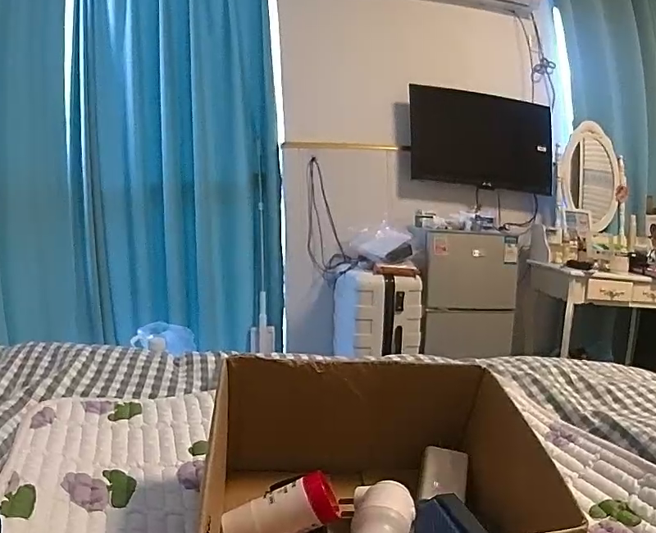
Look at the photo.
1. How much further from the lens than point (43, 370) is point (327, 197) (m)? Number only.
1.70
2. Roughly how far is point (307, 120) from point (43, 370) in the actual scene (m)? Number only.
1.86
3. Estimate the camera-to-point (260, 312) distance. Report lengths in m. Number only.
2.30
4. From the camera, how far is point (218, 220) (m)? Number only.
2.23
